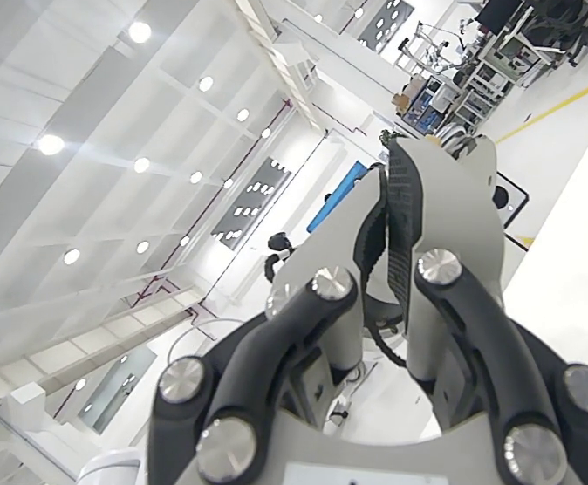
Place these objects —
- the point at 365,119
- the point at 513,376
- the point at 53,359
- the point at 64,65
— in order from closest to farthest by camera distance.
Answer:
1. the point at 513,376
2. the point at 64,65
3. the point at 53,359
4. the point at 365,119

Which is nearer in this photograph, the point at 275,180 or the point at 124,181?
the point at 124,181

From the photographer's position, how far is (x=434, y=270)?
84 millimetres

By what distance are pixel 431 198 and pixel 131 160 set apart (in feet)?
16.295

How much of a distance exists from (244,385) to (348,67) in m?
5.026

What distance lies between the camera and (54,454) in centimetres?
425.7

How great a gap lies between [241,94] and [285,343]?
6.033m

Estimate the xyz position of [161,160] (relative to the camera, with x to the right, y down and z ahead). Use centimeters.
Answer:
(-153.8, -100.6, 520.2)

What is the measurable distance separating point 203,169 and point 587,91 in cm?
481.1

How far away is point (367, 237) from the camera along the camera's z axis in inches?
4.05

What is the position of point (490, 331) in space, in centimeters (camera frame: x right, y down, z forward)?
(3.5, 1.6, 7.4)

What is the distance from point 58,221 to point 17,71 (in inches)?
69.98

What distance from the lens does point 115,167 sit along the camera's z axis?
4552 millimetres

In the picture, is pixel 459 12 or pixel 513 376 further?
pixel 459 12

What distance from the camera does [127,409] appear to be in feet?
19.111

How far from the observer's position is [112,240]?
5.375 meters

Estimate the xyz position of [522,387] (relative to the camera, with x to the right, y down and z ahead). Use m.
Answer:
(0.036, 0.023, 0.066)

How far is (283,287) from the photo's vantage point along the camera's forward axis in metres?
0.095

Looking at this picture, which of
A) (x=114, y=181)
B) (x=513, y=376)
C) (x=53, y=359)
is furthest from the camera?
(x=53, y=359)

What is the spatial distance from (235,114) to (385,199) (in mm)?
6090

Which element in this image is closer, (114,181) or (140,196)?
(114,181)

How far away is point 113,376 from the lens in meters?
5.854

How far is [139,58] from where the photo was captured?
3.753 m
